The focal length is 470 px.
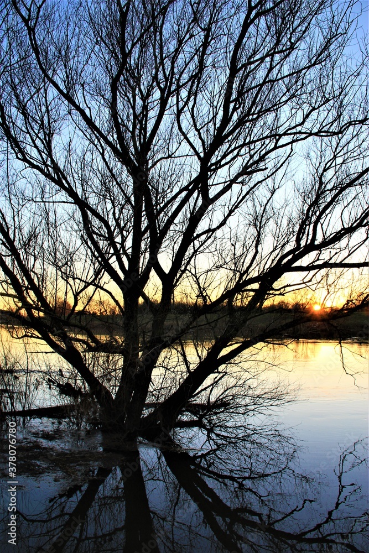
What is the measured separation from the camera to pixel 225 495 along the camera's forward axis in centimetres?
429

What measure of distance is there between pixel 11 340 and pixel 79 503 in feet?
10.1

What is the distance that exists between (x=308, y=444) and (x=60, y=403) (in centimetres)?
319

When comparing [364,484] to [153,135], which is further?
[153,135]

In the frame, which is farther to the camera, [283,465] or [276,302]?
[276,302]

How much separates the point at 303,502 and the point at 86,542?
6.12 feet

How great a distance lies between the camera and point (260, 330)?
5.91 m

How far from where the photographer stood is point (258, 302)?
5.70 m

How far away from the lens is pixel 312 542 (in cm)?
351

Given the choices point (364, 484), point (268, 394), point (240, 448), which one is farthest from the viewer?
point (268, 394)

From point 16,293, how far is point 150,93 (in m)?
2.97

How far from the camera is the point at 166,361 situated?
5887mm

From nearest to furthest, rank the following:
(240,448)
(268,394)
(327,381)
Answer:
1. (240,448)
2. (268,394)
3. (327,381)

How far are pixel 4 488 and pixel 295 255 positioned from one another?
3920 mm

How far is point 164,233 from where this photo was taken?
18.7 feet

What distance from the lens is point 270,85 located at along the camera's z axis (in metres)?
5.85

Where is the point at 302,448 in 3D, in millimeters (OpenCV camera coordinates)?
(1323, 1926, 5281)

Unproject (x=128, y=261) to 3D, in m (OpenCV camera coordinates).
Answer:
(-0.68, -0.19, 5.78)

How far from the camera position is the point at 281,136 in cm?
584

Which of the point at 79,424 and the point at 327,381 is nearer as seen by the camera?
the point at 79,424

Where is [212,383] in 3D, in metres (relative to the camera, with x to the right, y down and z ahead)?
(0.34, 1.31, 5.77)

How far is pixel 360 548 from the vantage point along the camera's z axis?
3.40 m

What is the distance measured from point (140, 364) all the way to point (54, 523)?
6.90 ft
